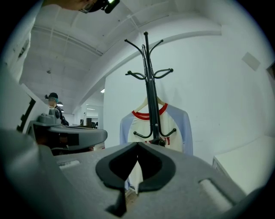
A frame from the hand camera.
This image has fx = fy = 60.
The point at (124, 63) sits one thousand sixty-eight millimetres from the camera.
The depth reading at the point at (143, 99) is seven hundred thirty-five millimetres.
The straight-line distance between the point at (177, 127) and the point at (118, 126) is seven hundred seventy-one millimetres.
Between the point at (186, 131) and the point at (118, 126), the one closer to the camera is the point at (186, 131).
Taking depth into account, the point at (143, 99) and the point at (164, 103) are three hundred fifty-six millimetres apart.
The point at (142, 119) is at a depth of four hundred one millimetres.
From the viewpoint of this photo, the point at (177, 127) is three hundred sixty-one millimetres away.
